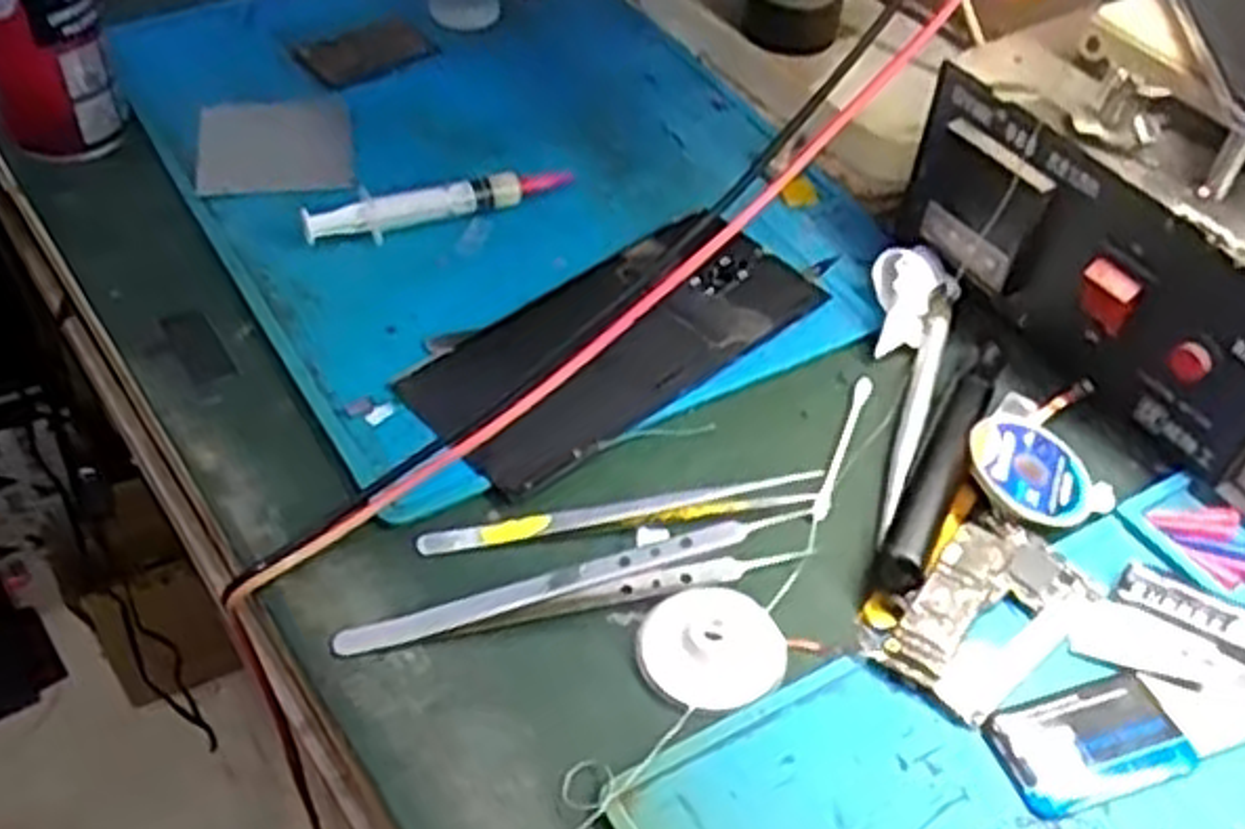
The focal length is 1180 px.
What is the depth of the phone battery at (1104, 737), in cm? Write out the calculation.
Opposite edges: (1007, 775), (1169, 717)
Physical size parallel to the image plane ~ 5.0 cm
Size in the image = sqrt((1169 - 1007)**2 + (775 - 717)**2) = 172 px
Depth = focal length * physical size / size in the image = 1180 * 5.0 / 172 = 34.3 cm
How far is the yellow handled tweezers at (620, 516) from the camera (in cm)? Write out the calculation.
Opposite edges: (416, 547), (819, 478)
Physical size parallel to the image plane ~ 13.7 cm
Size in the image = sqrt((819 - 416)**2 + (547 - 478)**2) = 409 px
Depth = focal length * physical size / size in the image = 1180 * 13.7 / 409 = 39.5 cm
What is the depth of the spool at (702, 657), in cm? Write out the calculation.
Opposite edges: (634, 651), (789, 651)
Physical size parallel to the image plane ~ 4.8 cm
Size in the image = 789 - 634 = 155 px
Depth = focal length * physical size / size in the image = 1180 * 4.8 / 155 = 36.5 cm
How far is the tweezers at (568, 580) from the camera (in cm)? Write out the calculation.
Opposite edges: (328, 649), (807, 513)
Physical size parallel to the image plane ~ 15.7 cm
Size in the image = sqrt((807 - 328)**2 + (649 - 513)**2) = 498 px
Depth = focal length * physical size / size in the image = 1180 * 15.7 / 498 = 37.2 cm
